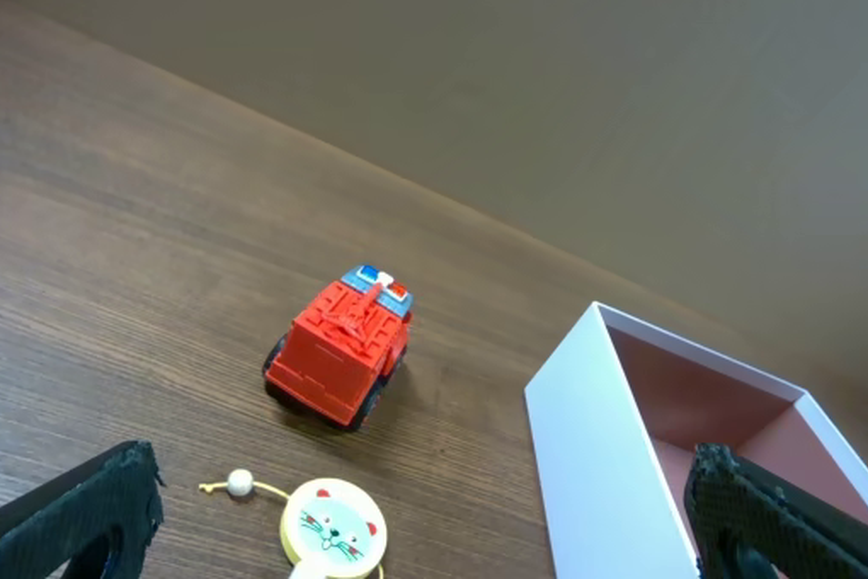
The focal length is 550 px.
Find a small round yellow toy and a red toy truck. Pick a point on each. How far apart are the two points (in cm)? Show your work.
Small round yellow toy: pixel (331, 520), depth ≈ 25.7 cm
Red toy truck: pixel (334, 358), depth ≈ 27.0 cm
Difference across the image ≈ 7.4 cm
Depth difference = 27.0 - 25.7 = 1.3 cm
Straight-line distance = √(difference across the image² + depth difference²) = √(7.4² + 1.3²) = 7.5 cm
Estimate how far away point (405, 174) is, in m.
0.619
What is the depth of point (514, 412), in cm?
38.7
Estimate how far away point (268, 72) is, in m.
0.567
